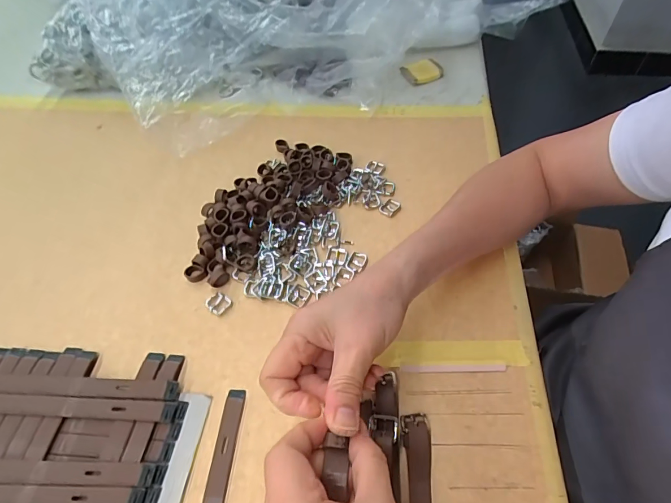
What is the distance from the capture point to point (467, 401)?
321 mm

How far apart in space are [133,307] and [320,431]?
25.3 centimetres

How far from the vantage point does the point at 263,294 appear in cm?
39.8

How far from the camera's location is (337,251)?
42.0 cm

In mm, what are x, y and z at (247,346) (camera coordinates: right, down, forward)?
(-79, 88, 376)

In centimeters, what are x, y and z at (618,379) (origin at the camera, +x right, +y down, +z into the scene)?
(20.2, 9.2, 25.9)

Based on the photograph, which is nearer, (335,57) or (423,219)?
(423,219)

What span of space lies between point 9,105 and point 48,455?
50.5 cm

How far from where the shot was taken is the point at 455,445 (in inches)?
12.01

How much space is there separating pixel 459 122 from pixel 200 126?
1.144 ft

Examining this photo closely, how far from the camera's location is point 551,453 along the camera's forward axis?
289 mm

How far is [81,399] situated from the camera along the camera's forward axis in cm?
35.2

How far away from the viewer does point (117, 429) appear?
0.336m

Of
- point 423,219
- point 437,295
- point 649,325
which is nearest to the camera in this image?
point 649,325

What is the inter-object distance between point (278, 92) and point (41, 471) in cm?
49.0

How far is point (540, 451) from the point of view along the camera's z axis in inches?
11.46

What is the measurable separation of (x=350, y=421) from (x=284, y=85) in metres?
0.493

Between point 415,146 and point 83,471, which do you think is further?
point 415,146

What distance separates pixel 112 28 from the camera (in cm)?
55.0

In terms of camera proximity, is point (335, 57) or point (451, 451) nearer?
point (451, 451)

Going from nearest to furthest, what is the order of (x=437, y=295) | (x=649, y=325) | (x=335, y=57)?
(x=649, y=325) < (x=437, y=295) < (x=335, y=57)

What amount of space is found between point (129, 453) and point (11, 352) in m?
0.156

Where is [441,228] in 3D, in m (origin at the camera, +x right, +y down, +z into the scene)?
(0.093, -0.020, 0.334)
